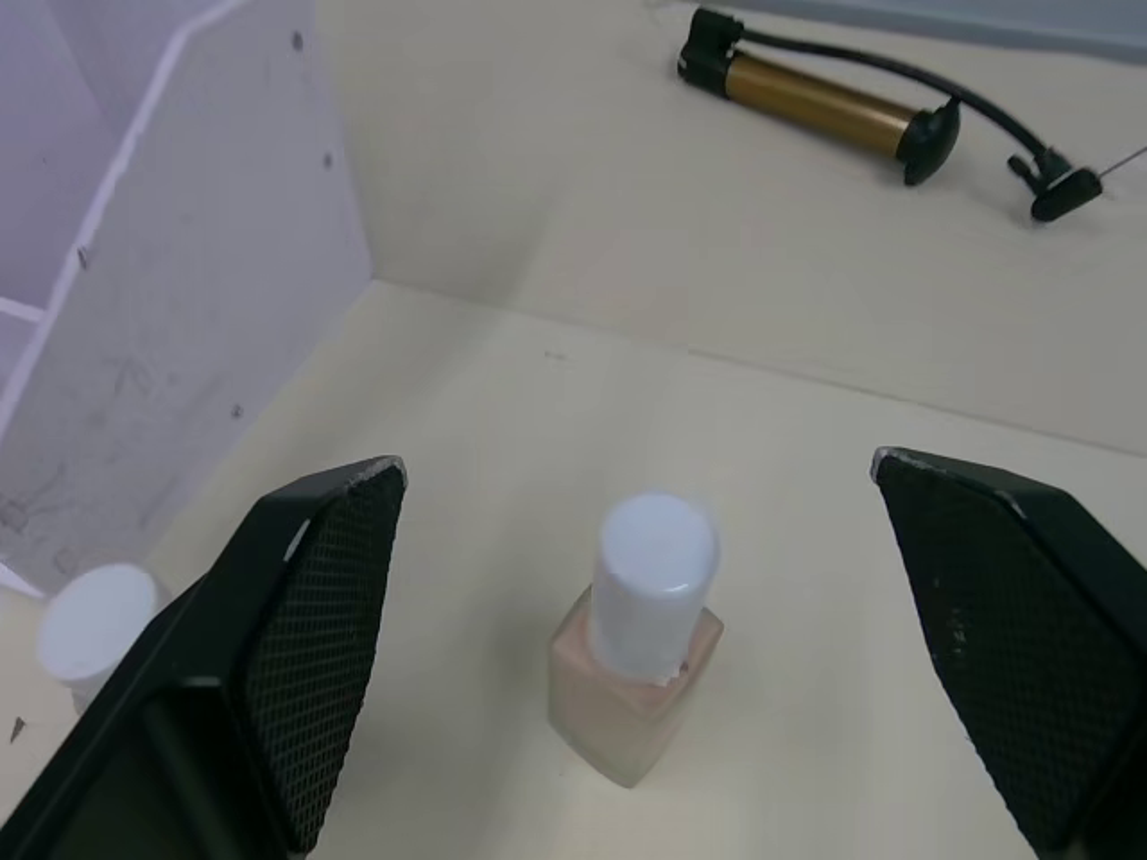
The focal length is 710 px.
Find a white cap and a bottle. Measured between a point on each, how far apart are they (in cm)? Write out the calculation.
White cap: at (658, 554), depth ≈ 13.3 cm
Bottle: at (631, 649), depth ≈ 14.9 cm
Offset in the image plane ≈ 2.3 cm
Depth offset = 14.9 - 13.3 = 1.6 cm
Distance = √(offset in the image plane² + depth offset²) = √(2.3² + 1.6²) = 2.8 cm
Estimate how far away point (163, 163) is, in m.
0.20
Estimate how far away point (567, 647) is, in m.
0.17
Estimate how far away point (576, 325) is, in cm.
31.9
